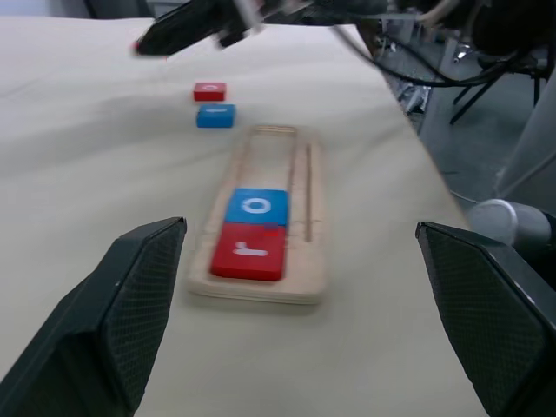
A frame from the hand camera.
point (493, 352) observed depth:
6.7 centimetres
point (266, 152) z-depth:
22.5 centimetres
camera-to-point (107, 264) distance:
6.7 centimetres
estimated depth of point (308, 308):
13.6 centimetres
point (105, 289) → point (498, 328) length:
7.4 centimetres
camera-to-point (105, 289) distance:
6.1 centimetres
